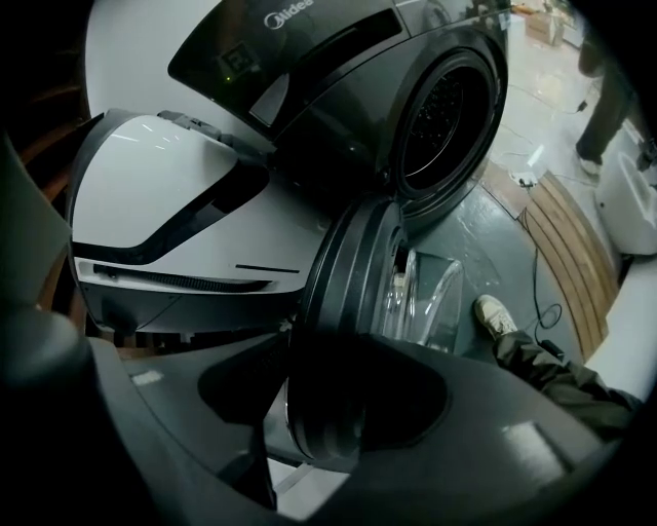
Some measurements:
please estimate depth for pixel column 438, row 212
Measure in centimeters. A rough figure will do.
53
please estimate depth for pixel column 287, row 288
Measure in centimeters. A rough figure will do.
59
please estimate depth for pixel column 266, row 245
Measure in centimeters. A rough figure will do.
42
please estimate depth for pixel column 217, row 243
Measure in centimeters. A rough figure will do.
32
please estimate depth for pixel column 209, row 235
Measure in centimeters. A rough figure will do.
30
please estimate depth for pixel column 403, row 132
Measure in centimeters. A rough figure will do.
18
